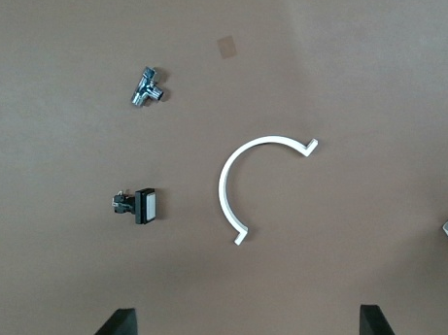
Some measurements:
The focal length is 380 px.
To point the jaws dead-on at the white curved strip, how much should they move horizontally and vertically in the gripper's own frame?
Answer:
Right: 0.1 inches; up: 3.0 inches.
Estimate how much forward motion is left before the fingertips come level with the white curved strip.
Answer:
~16.0 inches.
